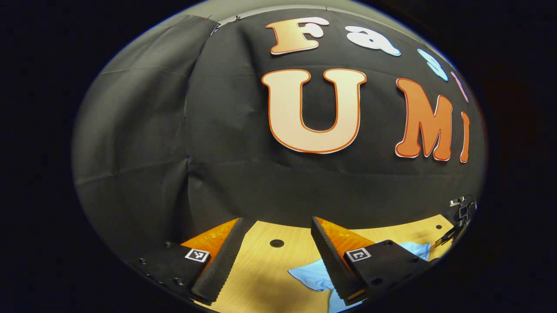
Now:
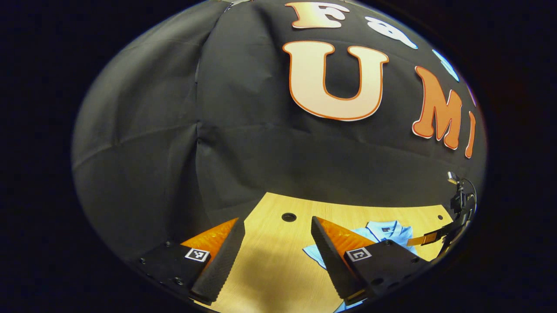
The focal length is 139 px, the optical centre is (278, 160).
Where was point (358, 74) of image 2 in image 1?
[335, 101]
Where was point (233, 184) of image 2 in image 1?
[223, 213]
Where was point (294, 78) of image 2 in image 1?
[273, 114]
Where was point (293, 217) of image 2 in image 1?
[281, 243]
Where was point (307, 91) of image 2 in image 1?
[285, 127]
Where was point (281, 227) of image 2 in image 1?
[268, 252]
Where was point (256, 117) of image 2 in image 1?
[241, 152]
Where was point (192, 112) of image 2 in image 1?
[183, 147]
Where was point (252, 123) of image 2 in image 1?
[237, 158]
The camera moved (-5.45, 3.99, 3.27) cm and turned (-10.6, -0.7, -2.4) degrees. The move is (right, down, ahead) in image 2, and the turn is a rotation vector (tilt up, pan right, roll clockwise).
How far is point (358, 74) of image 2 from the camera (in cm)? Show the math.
Match in image 1: (335, 101)
Lens distortion: too large to triangulate
Estimated depth ≈ 29.9 cm
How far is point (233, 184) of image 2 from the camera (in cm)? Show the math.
Match in image 1: (223, 213)
Lens distortion: too large to triangulate
Estimated depth ≈ 53.7 cm
